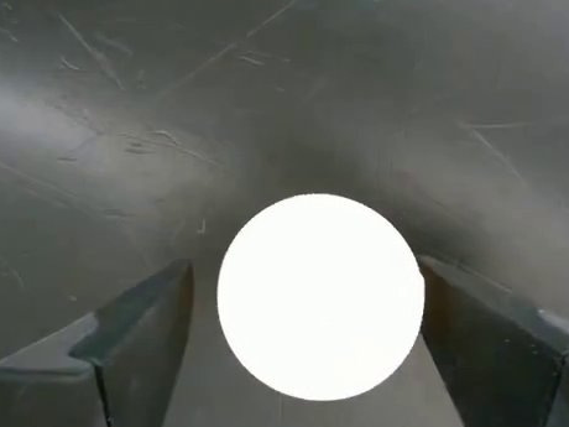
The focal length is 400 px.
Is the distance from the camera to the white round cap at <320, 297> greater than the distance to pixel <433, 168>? no
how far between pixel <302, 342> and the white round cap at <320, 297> about 1.1 centimetres
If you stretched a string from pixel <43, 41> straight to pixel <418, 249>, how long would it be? about 17.7 centimetres
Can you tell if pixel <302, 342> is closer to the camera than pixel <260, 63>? yes
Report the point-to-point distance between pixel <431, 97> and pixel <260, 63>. about 6.5 centimetres
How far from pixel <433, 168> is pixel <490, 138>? about 2.2 centimetres
